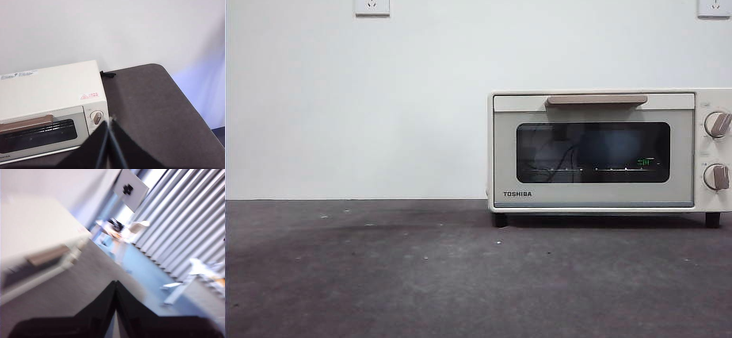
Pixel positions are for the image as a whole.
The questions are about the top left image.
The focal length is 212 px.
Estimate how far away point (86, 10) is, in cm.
80.4
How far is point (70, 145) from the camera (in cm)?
64.5
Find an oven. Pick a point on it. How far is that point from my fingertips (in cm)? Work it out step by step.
Where the fingertips would meet: at (109, 125), depth ~ 13.4 cm
Oven: at (40, 92), depth ~ 59.3 cm
Forward = object depth - fingertip depth = 59.3 - 13.4 = 45.9 cm
Right of the fingertips ~ -19.4 cm
Down from the fingertips ~ -0.2 cm
Straight-line distance = sqrt(forward**2 + right**2 + down**2) = sqrt(45.9**2 + (-19.4)**2 + (-0.2)**2) = 49.8 cm
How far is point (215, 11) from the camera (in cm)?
93.7
